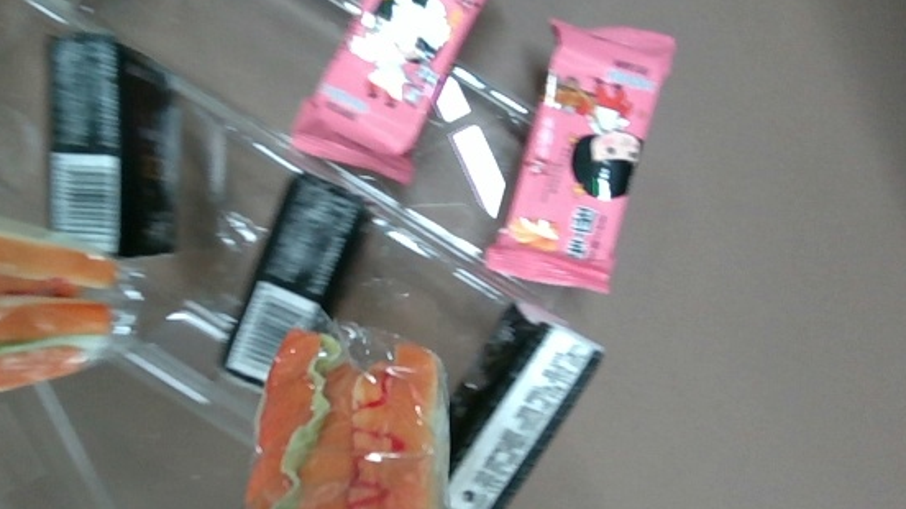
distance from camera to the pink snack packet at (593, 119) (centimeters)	28
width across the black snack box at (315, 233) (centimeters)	3
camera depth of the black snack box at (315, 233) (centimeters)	21
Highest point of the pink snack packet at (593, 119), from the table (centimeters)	7
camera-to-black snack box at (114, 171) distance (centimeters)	21
